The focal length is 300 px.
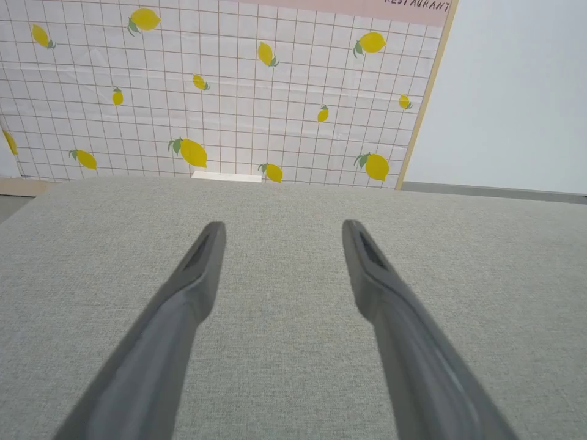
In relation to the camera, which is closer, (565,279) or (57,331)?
(57,331)

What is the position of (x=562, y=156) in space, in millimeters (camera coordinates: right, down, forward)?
(1024, -242, 1175)

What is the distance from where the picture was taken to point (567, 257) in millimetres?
360

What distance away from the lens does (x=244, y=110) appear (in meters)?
0.825

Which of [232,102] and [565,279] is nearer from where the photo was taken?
[565,279]

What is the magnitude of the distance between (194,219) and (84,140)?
2.443 ft

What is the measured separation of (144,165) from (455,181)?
1.124 metres

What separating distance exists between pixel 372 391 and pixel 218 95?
79.0 cm

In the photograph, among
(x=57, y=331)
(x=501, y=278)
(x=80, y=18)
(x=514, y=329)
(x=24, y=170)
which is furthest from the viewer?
(x=24, y=170)

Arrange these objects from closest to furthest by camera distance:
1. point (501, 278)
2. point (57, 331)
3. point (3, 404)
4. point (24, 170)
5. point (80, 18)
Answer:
point (3, 404)
point (57, 331)
point (501, 278)
point (80, 18)
point (24, 170)

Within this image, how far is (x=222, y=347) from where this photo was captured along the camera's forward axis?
0.690 ft

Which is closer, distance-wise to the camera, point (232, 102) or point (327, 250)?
point (327, 250)

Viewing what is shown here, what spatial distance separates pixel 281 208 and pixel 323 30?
586mm

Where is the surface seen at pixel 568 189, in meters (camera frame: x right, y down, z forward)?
(1.123, -0.124, 1.263)

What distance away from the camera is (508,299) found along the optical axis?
0.285 metres

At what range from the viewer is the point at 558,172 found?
47.64 inches

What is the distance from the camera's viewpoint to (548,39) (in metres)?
0.939

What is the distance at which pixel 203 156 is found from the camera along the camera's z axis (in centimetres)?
88.6

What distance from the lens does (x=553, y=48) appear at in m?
0.956

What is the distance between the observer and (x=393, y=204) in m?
0.419

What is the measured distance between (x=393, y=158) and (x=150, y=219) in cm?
78.3

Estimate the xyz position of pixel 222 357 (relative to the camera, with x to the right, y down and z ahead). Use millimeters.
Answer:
(-48, 94, 204)

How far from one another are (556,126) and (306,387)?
4.535 feet
